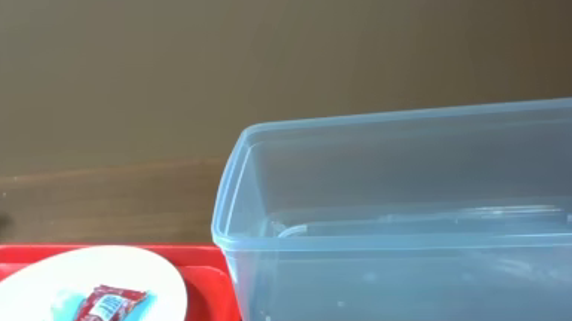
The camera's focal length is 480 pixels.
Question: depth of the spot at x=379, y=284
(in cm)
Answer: around 29.9 cm

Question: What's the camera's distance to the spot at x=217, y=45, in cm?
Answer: around 58.1 cm

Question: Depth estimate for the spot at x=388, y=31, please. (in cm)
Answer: around 58.0 cm

